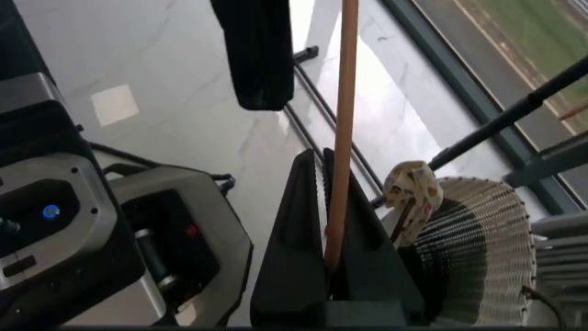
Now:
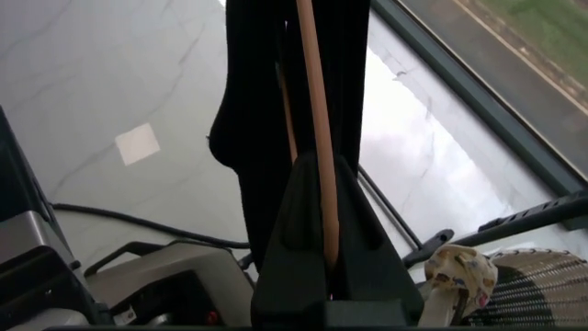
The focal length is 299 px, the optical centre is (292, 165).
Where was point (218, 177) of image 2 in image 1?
[201, 119]
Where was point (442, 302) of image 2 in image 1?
[394, 215]
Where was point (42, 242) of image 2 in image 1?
[52, 98]
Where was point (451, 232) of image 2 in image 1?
hidden
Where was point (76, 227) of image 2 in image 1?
hidden
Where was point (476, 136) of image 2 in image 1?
[444, 101]
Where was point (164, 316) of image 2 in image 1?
[146, 230]
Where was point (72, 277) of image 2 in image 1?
[77, 133]
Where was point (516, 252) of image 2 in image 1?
[460, 178]
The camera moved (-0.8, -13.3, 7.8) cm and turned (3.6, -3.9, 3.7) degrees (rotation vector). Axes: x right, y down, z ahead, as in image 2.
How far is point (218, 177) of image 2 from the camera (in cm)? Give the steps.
In image 1: (201, 119)
Lens distortion: small
Corrected for the turn = (201, 119) rotated by (-3.6, 3.9, -3.7) degrees = (221, 144)
Parallax in y = 144 - 177 = -33 px
Pixels from centre = 144 - 165 = -21 px
Depth = (focal length × move down - pixels from centre × move ahead) / parallax = (299 × (-13.3) - (-21) × 7.8) / (-33) = (-3976.7 - (-163.8)) / (-33) = -3812.9 / (-33) = 115.5 cm
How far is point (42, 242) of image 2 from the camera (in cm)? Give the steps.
In image 1: (52, 98)
Lens distortion: small
Corrected for the turn = (52, 98) rotated by (-3.6, 3.9, -3.7) degrees = (83, 134)
Parallax in y = 134 - 242 = -108 px
Pixels from centre = 134 - 165 = -31 px
Depth = (focal length × move down - pixels from centre × move ahead) / parallax = (299 × (-13.3) - (-31) × 7.8) / (-108) = (-3976.7 - (-241.8)) / (-108) = -3734.9 / (-108) = 34.6 cm
